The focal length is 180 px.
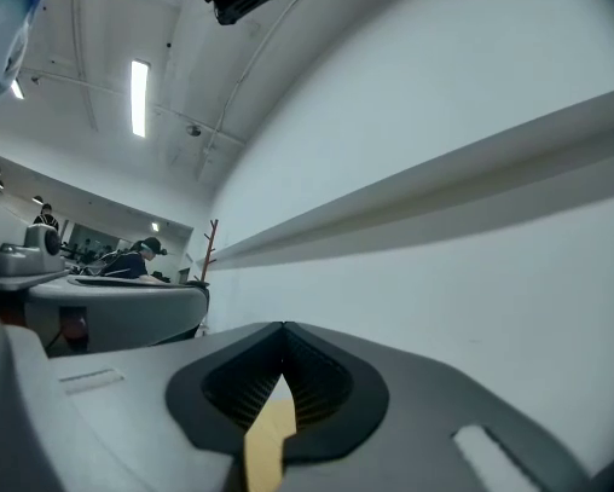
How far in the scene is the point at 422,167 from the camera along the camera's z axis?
0.402 m

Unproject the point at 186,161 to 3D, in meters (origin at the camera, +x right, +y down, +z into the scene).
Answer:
(-2.275, -1.617, 2.814)

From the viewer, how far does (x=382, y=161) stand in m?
0.481

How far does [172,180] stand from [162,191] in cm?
30.3

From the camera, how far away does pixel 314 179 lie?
72.1 centimetres

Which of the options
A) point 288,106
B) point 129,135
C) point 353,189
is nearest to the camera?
point 353,189

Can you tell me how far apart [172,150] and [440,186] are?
3.797 metres

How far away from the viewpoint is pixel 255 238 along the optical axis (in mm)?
1124

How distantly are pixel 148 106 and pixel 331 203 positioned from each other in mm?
3019

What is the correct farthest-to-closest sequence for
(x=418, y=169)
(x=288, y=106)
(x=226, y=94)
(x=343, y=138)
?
(x=226, y=94)
(x=288, y=106)
(x=343, y=138)
(x=418, y=169)

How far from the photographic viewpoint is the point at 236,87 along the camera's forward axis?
1344mm

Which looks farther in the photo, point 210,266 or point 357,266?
point 210,266

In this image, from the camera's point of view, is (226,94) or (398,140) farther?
(226,94)

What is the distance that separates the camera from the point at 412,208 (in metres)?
0.540

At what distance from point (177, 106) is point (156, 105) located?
29.9cm

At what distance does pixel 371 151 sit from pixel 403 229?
260mm

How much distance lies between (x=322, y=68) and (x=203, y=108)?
178.0cm

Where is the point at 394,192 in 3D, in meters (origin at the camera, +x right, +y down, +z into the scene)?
(0.268, -0.157, 0.521)

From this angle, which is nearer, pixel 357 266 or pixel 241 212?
pixel 357 266

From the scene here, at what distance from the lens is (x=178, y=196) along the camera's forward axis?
293.9 cm

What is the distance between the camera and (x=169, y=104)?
164.5 cm

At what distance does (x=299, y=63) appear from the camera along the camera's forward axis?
49.03 inches

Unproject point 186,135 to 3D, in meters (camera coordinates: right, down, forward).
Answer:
(-1.866, -1.740, 2.206)
